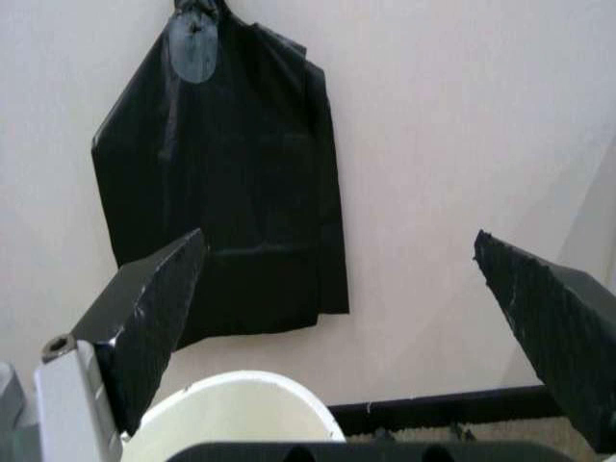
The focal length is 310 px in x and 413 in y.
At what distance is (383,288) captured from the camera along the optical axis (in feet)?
1.634

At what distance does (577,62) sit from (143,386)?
545mm

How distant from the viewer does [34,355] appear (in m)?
0.590

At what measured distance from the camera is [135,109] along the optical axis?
401 millimetres

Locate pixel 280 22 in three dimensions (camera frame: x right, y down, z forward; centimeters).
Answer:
(-3.0, -20.9, 41.3)

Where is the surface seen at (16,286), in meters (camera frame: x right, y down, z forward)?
(-0.511, 0.071, 0.555)

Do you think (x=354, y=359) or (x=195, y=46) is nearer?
(x=195, y=46)

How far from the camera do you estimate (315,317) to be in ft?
1.608

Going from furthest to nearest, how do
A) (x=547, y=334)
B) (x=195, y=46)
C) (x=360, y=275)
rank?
(x=360, y=275) → (x=195, y=46) → (x=547, y=334)

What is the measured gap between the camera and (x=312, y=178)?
0.429 m

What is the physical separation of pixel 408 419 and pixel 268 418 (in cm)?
30.7

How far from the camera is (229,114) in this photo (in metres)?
0.412

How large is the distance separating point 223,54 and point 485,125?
35.7 cm

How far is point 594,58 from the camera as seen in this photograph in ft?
1.303

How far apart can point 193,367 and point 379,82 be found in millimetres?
479

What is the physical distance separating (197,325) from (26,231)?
324 mm

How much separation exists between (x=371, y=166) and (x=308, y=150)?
0.321ft

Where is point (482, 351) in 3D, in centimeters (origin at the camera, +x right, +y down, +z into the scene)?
(29.7, 14.7, 51.4)

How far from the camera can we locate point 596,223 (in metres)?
0.450

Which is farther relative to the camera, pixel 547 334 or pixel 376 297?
pixel 376 297

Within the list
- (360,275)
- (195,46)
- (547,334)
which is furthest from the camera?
(360,275)

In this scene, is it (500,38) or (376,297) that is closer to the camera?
(500,38)

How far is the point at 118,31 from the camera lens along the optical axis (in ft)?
1.414
